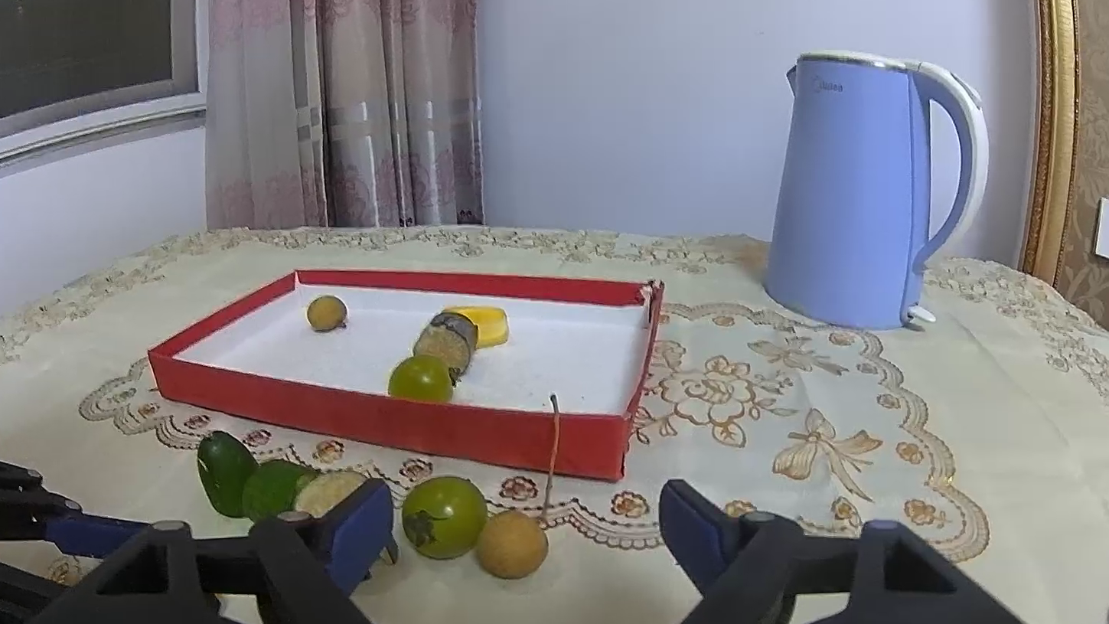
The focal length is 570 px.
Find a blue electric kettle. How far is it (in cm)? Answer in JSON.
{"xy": [857, 193], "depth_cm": 39.9}
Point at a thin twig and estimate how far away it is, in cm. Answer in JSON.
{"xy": [554, 445], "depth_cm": 25.8}
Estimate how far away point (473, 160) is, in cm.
142.2
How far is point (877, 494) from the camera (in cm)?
24.0
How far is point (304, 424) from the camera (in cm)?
30.2
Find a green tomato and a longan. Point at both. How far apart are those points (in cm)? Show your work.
Green tomato: pixel (443, 516), depth ≈ 21.0 cm
Longan: pixel (511, 545), depth ≈ 20.5 cm
Difference across the image ≈ 2.8 cm
Depth difference = 21.0 - 20.5 = 0.5 cm
Total distance = sqrt(difference across the image^2 + depth difference^2) = sqrt(2.8^2 + 0.5^2) = 2.8 cm
